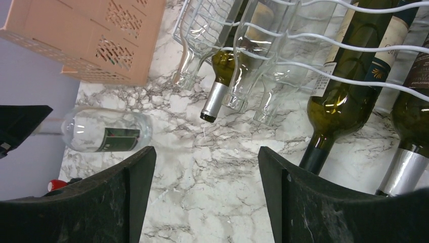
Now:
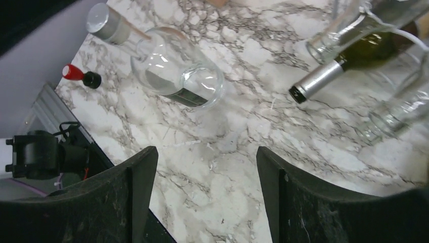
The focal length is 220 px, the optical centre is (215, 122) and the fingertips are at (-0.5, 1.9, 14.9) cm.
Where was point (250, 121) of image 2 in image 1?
[195, 154]
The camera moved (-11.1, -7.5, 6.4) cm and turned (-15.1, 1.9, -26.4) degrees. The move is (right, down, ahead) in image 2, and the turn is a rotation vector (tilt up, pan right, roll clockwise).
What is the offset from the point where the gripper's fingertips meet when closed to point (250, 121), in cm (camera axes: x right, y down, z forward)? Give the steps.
Same point in image 1: (195, 154)
Lens distortion: small
With the camera's turn undone = (195, 154) rotated by (15.1, -1.9, 26.4) degrees = (189, 84)
Parallax in x = 189 - 250 = -61 px
Pixels from centre = 189 - 215 = -26 px
Depth = (focal length * move right - pixels from centre * move ahead) / parallax = (220 * (-11.1) - (-26) * 6.4) / (-61) = (-2442 - (-166.4)) / (-61) = -2275.6 / (-61) = 37.3 cm
Right of the camera = (x - centre x) * depth / focal length = (250 - 215) * 37.3 / 220 = 5.9 cm
Down from the camera = (y - centre y) * depth / focal length = (121 - 122) * 37.3 / 220 = -0.2 cm
Offset = (right, down, depth) - fingertips = (5.9, -0.2, 37.3) - (-0.5, 1.9, 14.9) = (6.4, -2.1, 22.4) cm
Would closing now pinch that exact spot? no
